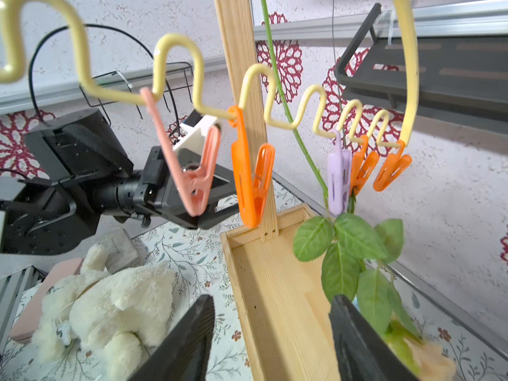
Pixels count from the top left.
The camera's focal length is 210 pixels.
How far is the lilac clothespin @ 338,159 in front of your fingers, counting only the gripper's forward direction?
13.3 cm

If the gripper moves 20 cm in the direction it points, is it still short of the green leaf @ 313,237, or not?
no

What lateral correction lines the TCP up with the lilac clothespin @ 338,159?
6.3 cm right

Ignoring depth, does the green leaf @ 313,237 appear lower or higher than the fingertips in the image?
higher

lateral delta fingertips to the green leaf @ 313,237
4.4 cm right

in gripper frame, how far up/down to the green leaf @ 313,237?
6.2 cm down

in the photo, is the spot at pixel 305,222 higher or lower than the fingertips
higher

